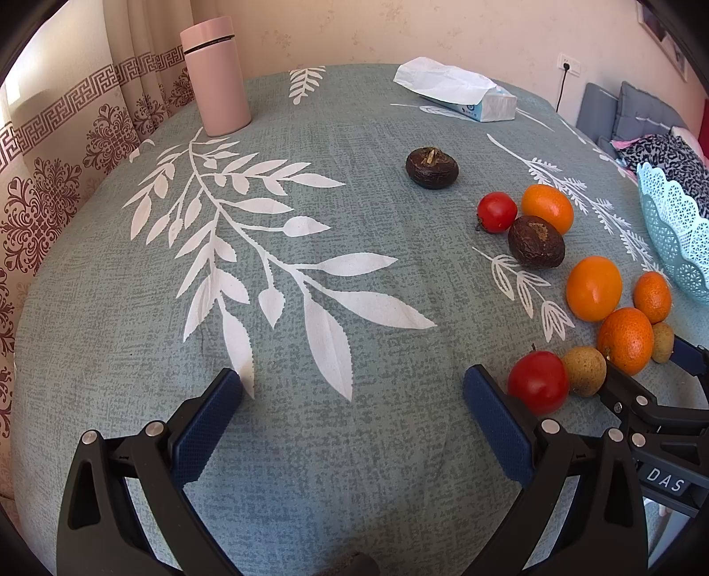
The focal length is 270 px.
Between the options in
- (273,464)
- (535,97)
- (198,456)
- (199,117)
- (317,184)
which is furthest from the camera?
(535,97)

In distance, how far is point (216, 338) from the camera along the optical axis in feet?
0.40

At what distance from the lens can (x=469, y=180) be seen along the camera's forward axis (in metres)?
0.19

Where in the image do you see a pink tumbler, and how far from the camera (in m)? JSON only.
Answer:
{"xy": [216, 75], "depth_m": 0.211}

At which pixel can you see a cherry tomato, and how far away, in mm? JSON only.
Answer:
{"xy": [537, 381], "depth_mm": 86}

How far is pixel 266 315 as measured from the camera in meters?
0.13

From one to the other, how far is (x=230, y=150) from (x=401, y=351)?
0.25 m

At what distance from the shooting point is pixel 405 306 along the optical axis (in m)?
0.13

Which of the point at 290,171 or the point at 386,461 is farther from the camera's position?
the point at 290,171

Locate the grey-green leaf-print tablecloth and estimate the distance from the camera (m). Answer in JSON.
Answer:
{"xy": [310, 465], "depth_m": 0.089}

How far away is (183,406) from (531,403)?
13.0 centimetres

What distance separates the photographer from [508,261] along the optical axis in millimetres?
145

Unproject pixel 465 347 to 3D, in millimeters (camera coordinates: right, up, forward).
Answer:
(53, -25, 117)

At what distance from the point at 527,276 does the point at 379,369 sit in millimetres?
106

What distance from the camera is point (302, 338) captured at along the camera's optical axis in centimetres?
12.2

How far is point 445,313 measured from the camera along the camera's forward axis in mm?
128

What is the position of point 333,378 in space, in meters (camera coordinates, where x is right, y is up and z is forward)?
(-0.008, -0.036, 0.111)

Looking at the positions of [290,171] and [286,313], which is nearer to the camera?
[286,313]

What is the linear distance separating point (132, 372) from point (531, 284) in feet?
0.76

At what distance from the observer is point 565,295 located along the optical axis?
13.0 centimetres
